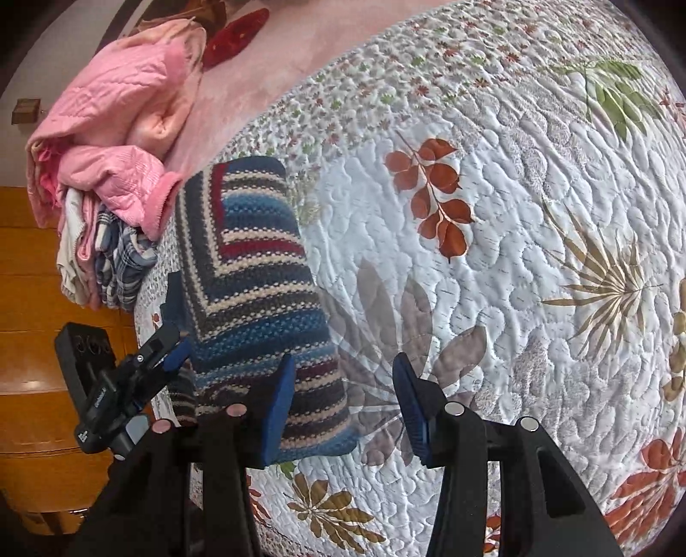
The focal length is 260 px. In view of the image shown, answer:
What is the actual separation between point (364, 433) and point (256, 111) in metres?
0.432

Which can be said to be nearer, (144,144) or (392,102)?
(392,102)

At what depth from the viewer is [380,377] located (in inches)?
7.93

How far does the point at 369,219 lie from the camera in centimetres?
20.5

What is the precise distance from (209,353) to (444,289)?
157mm

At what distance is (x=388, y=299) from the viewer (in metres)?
0.198

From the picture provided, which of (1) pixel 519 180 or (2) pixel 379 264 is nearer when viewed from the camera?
(1) pixel 519 180

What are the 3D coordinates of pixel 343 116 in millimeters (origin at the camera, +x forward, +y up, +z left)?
(220, 175, 0)

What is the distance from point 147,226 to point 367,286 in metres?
0.487

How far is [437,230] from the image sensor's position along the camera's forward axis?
0.572 feet

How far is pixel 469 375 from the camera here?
16.3 cm

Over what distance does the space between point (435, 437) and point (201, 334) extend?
0.130 meters

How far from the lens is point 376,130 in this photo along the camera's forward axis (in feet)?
0.655

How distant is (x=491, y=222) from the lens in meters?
0.151

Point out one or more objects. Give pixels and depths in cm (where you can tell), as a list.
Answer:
- quilt (492, 266): 15.3 cm
- sweater (253, 279)
- plaid garment (124, 256): 43.5 cm

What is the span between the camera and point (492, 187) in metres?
0.148

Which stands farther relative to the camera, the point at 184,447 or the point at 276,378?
the point at 276,378

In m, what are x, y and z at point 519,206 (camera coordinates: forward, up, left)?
(0.139, 0.056, -0.117)
